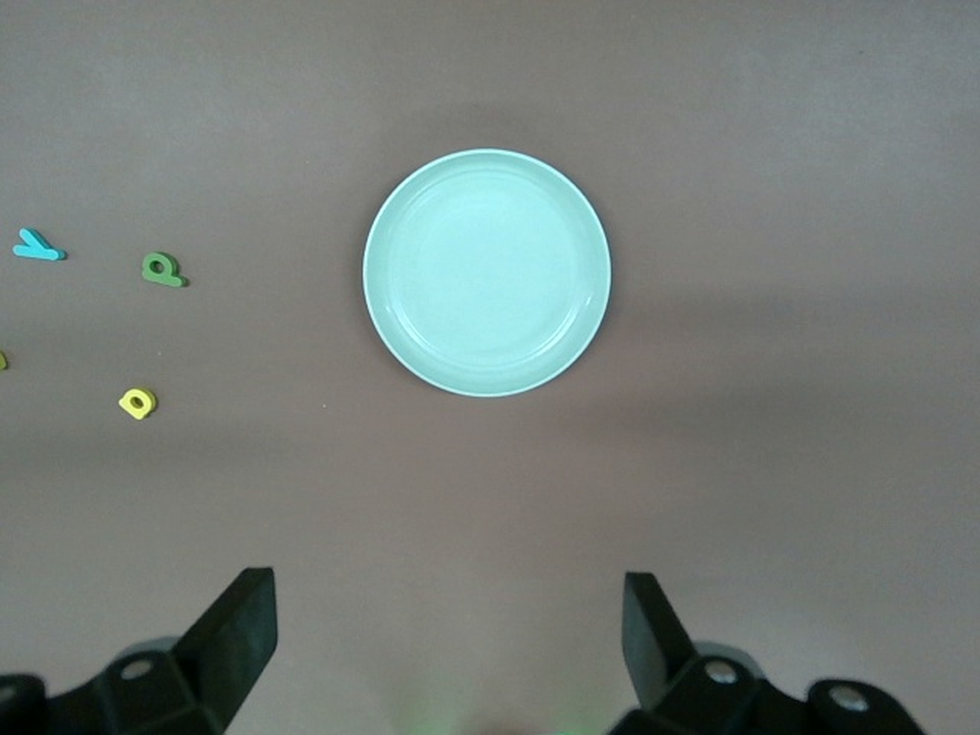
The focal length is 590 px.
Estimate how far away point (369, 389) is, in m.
0.525
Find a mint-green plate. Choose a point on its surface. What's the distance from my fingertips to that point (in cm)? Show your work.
Where the fingertips would meet: at (454, 585), depth ≈ 16.4 cm
Mint-green plate: at (487, 251), depth ≈ 48.8 cm
Forward = object depth - fingertip depth = 48.8 - 16.4 = 32.4 cm
Right of the fingertips ≈ 0.6 cm
Down from the fingertips ≈ -15.7 cm
Straight-line distance = √(forward² + right² + down²) = √(32.4² + 0.6² + (-15.7)²) = 36.0 cm
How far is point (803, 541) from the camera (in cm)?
57.8
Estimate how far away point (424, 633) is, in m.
0.599
